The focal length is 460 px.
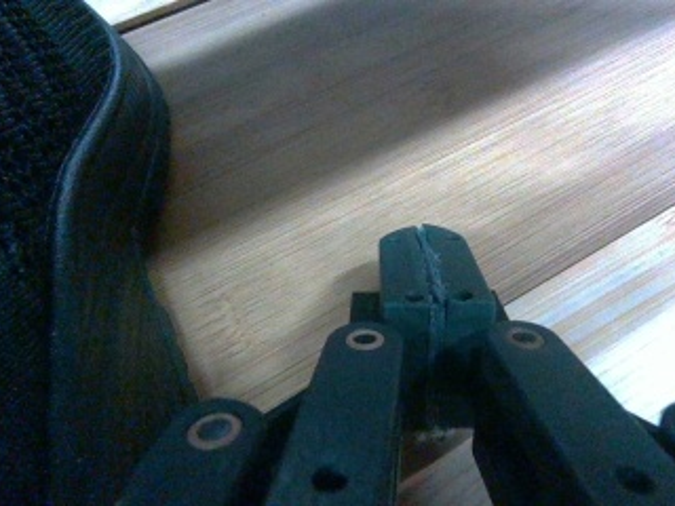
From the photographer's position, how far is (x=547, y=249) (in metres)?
0.12

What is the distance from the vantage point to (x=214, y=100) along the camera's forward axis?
0.563 ft

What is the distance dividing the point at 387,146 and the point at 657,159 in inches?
3.11

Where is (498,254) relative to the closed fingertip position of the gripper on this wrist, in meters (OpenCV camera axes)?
(0.023, -0.007, 0.005)

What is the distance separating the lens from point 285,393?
0.353ft

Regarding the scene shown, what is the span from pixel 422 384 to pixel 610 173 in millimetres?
90

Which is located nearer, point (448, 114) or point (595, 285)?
point (595, 285)

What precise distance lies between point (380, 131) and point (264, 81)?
0.05 m

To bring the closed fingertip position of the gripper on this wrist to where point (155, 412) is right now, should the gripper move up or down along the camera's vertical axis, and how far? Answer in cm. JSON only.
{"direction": "down", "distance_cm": 2.2}

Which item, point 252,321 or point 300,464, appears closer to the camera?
point 300,464

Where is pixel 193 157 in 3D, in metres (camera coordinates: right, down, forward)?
(-0.048, -0.032, 0.157)

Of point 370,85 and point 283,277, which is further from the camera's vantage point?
point 370,85

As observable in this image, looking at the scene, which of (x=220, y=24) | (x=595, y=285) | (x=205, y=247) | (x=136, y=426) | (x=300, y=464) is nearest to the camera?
(x=300, y=464)

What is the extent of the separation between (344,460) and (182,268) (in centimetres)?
9.6

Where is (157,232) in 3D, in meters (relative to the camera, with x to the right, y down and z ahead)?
(-0.054, -0.006, 0.142)

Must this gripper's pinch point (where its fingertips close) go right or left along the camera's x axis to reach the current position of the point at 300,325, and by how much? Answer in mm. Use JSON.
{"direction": "left", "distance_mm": 28}

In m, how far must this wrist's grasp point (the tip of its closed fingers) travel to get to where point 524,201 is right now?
0.04

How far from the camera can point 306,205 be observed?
13.8 cm

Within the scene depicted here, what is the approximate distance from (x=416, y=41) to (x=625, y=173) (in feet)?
0.30

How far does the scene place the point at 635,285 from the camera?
10.6 centimetres

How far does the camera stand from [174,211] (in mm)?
146

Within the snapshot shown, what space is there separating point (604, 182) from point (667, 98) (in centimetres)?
4.2

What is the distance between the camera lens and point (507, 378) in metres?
0.06

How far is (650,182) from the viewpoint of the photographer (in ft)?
0.39

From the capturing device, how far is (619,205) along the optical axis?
118 millimetres

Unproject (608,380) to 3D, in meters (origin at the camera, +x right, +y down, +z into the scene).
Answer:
(0.061, 0.029, 0.097)

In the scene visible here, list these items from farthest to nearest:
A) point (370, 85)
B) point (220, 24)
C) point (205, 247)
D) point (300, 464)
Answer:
point (220, 24) → point (370, 85) → point (205, 247) → point (300, 464)
